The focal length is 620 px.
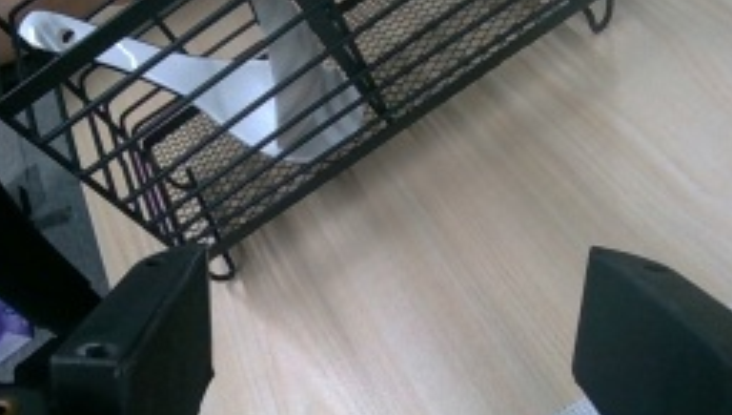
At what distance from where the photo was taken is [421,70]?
29.3 centimetres

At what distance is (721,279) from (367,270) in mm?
124

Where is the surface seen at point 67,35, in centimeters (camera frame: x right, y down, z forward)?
(-11.4, -6.5, 23.4)

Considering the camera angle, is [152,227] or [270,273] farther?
[270,273]

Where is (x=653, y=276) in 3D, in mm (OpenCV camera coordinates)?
(40, 10, 89)

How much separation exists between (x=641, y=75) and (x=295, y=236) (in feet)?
0.508

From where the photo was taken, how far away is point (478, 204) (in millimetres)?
250

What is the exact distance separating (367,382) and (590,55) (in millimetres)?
162

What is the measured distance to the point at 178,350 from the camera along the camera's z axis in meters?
0.082

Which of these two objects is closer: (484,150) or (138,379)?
(138,379)

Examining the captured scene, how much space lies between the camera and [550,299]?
22.2 centimetres

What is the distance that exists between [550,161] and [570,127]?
0.67 inches

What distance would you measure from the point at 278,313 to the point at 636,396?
0.615 ft

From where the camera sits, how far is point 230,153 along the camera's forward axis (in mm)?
297

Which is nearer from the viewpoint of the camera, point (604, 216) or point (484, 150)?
point (604, 216)

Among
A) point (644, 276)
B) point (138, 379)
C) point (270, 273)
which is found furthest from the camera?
point (270, 273)

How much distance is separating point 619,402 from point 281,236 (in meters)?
0.200

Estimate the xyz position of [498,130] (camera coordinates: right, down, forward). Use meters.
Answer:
(0.055, -0.032, 0.264)

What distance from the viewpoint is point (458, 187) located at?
10.13 inches

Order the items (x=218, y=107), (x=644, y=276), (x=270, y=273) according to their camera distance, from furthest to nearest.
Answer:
(x=270, y=273) > (x=218, y=107) > (x=644, y=276)

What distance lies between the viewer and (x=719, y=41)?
24.8cm

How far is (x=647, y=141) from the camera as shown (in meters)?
0.239

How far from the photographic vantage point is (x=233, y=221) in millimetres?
280
